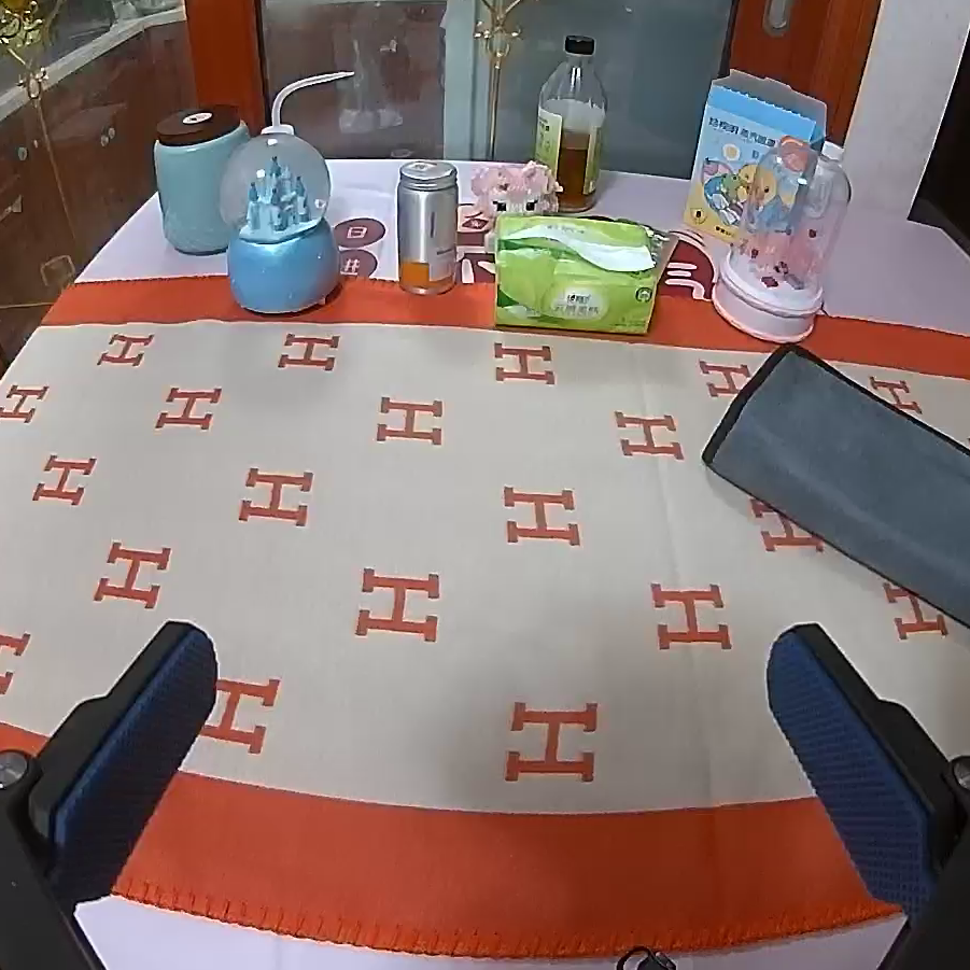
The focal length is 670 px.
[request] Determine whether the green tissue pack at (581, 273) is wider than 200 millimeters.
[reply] no
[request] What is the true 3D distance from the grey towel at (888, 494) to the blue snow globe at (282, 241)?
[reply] around 523 millimeters
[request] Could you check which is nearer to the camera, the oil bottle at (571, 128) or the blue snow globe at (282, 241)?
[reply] the blue snow globe
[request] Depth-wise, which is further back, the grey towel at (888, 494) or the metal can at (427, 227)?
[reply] the metal can
